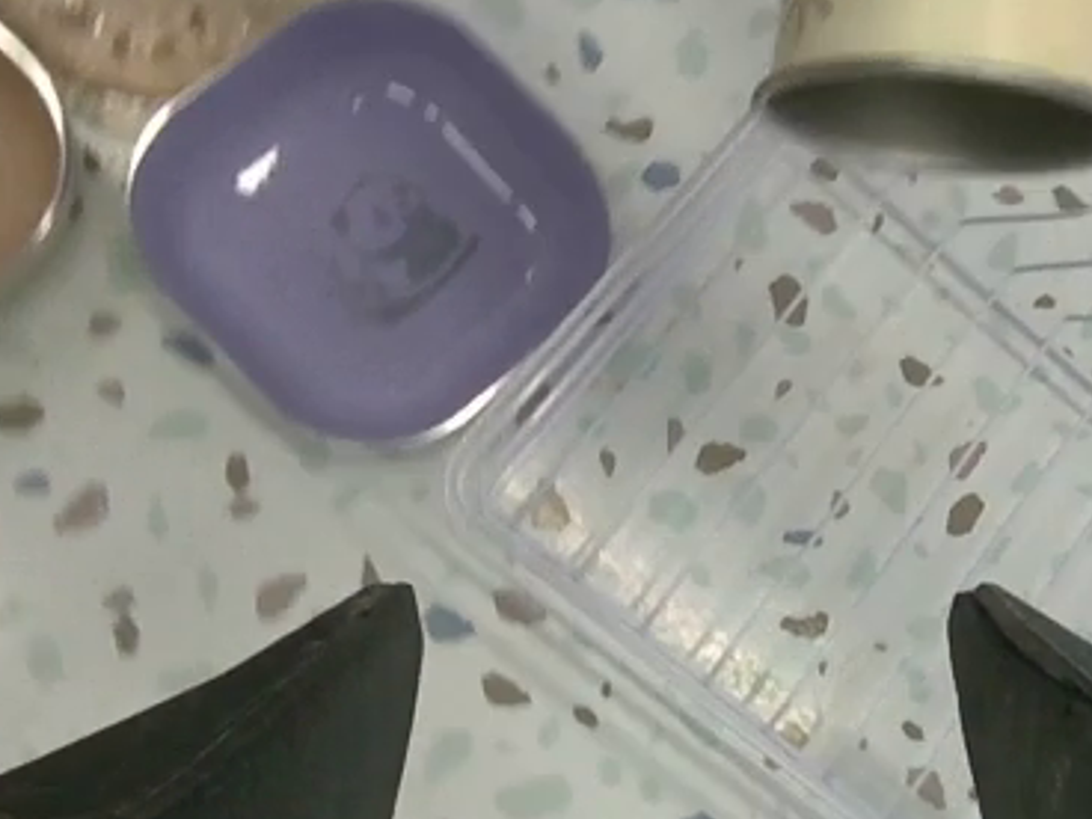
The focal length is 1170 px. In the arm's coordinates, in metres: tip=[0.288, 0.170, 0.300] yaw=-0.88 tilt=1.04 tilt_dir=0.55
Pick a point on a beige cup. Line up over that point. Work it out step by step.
Beige cup: at (959, 19)
Where the gripper would land: (506, 619)
Gap right in the image ≈ 0.056 m
Gap up in the image ≈ 0.101 m
Image right, in the arm's axes = (cos(yaw), sin(yaw)) = (cos(-0.88), sin(-0.88)) = (0.637, -0.771)
Image up, in the arm's axes = (-sin(yaw), cos(yaw)) = (0.771, 0.637)
Move = gap right × image right + gap up × image up = 0.056 × (0.637, -0.771) + 0.101 × (0.771, 0.637) = (0.114, 0.021) m
New position = tip + move = (0.288, 0.170) + (0.114, 0.021) = (0.402, 0.191) m
Distance to move = √(0.114² + 0.021²) = 0.116 m
Lined up already (within 0.02 m)? 0.116 ≥ 0.02, so no
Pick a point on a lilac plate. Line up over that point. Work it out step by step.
Lilac plate: at (366, 212)
Where the gripper would land: (506, 619)
Gap right in the image ≈ -0.056 m
Gap up in the image ≈ 0.151 m
Image right, in the arm's axes = (cos(yaw), sin(yaw)) = (cos(-0.88), sin(-0.88)) = (0.637, -0.771)
Image up, in the arm's axes = (-sin(yaw), cos(yaw)) = (0.771, 0.637)
Move = gap right × image right + gap up × image up = -0.056 × (0.637, -0.771) + 0.151 × (0.771, 0.637) = (0.081, 0.139) m
New position = tip + move = (0.288, 0.170) + (0.081, 0.139) = (0.369, 0.309) m
Distance to move = √(0.081² + 0.139²) = 0.161 m
Lined up already (within 0.02 m)? 0.161 ≥ 0.02, so no
